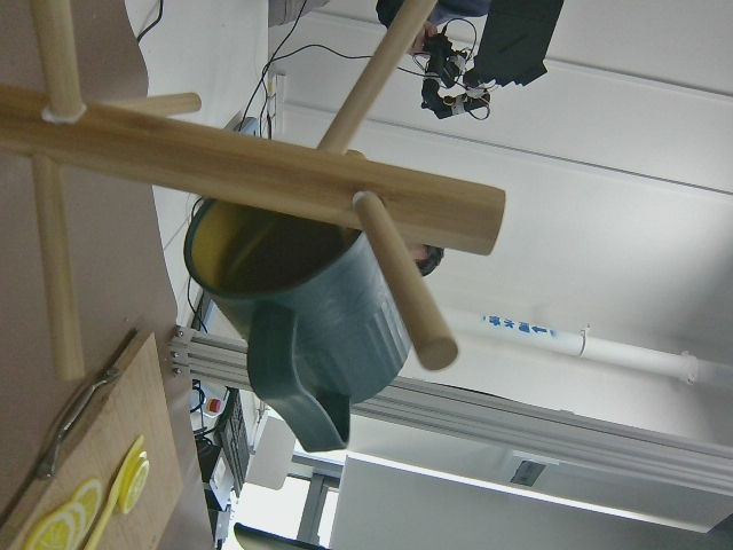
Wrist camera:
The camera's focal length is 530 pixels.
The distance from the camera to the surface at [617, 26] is 2.04 m.
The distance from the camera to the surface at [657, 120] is 2.22 m.
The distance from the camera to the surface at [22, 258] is 0.37 m.
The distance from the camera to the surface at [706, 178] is 2.33 m.
